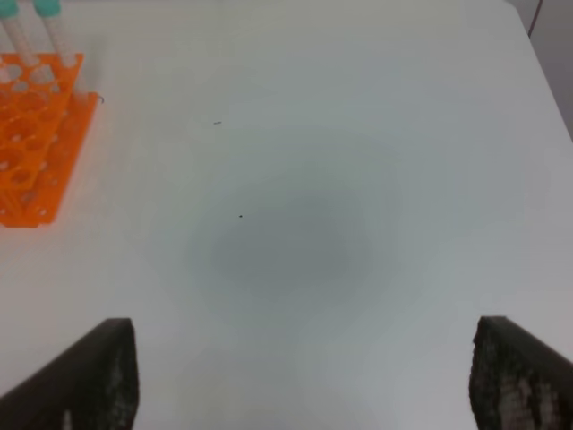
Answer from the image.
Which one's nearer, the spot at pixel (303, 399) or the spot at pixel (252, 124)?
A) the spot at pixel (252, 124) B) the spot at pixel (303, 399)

B

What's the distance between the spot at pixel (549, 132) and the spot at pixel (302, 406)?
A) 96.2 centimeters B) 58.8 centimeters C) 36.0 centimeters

C

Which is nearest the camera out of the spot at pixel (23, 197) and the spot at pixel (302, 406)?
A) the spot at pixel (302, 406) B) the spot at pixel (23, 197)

A

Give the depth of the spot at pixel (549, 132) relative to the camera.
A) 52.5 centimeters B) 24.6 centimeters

A

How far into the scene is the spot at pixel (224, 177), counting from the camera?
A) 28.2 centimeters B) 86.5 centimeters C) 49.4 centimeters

C

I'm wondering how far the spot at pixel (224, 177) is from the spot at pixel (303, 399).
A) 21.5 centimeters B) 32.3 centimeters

A

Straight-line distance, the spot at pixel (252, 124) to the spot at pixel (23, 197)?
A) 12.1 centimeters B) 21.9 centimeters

B

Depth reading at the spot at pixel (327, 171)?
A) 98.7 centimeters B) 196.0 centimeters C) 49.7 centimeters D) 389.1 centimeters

C

